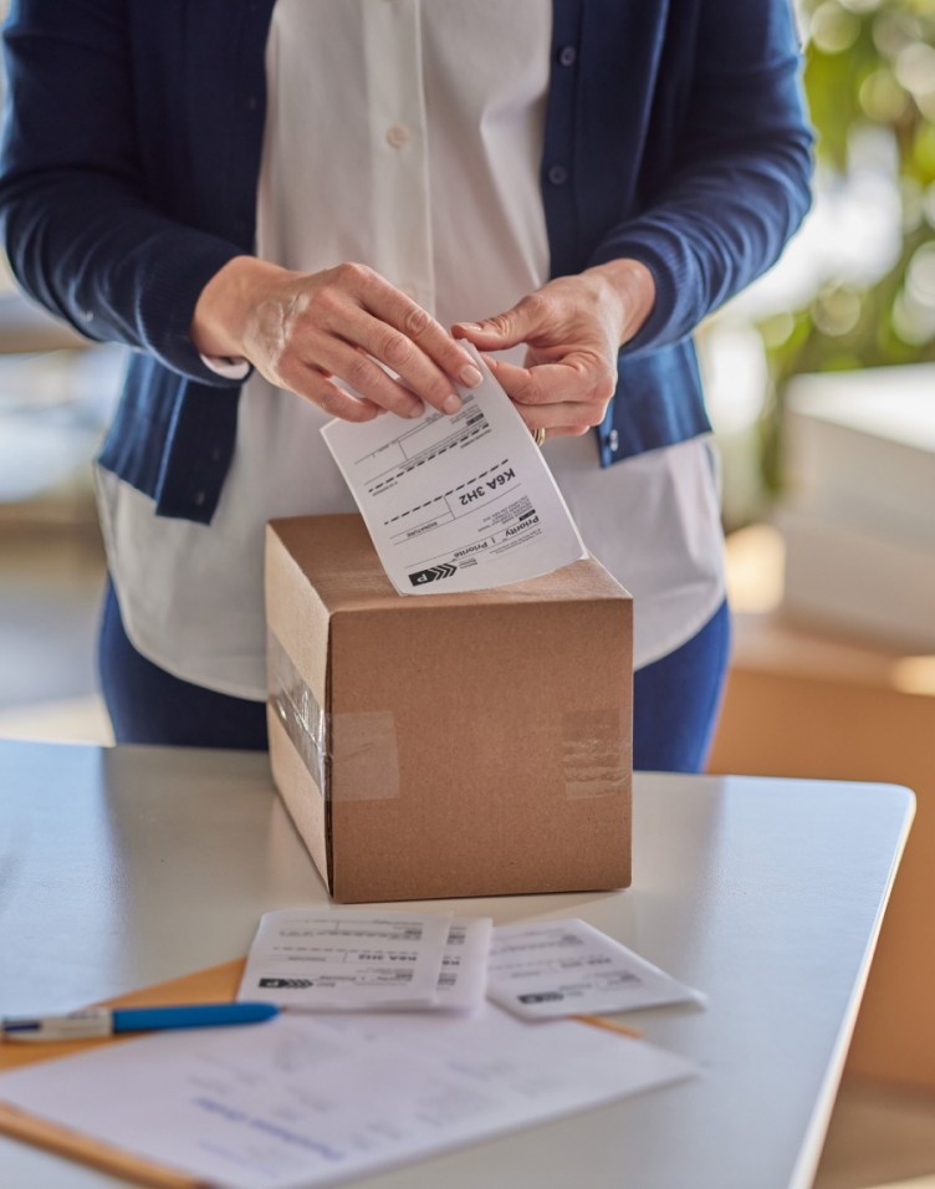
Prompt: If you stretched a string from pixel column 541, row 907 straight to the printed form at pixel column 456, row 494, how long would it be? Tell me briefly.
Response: About 0.8 feet, straight-line.

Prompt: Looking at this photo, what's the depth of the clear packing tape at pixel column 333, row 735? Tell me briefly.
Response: About 4.5 feet.

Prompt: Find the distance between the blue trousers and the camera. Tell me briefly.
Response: Approximately 5.5 feet.

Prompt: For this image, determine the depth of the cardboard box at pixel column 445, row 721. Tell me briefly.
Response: 4.6 feet from the camera.

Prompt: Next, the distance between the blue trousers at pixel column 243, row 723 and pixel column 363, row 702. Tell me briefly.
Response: Somewhere around 1.0 feet.

